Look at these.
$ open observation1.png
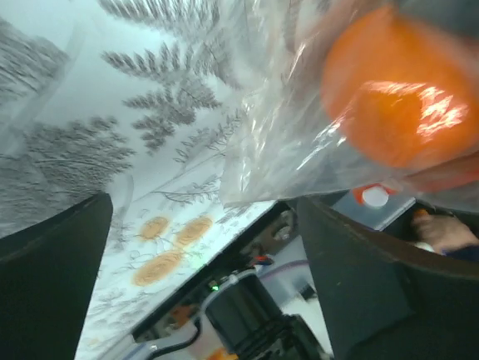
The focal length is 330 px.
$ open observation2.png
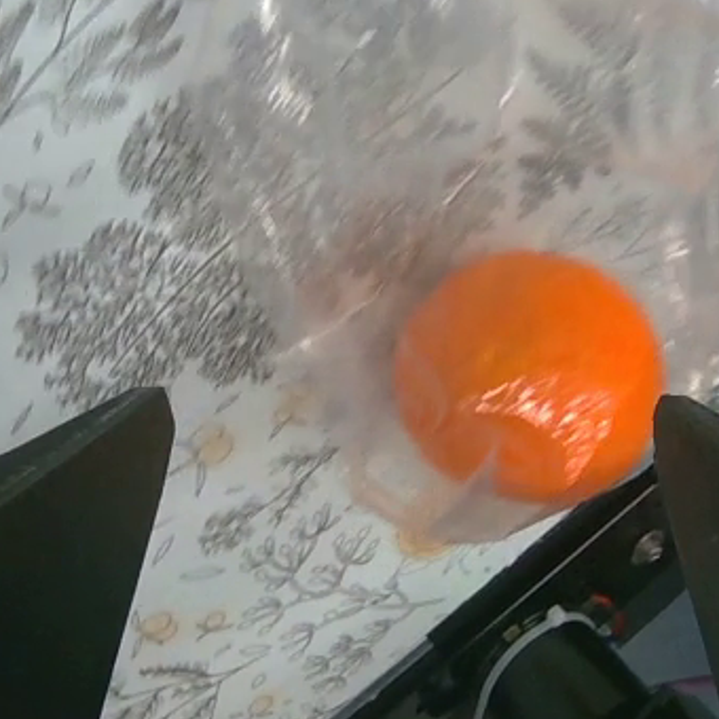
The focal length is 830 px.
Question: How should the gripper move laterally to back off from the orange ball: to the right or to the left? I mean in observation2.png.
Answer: left

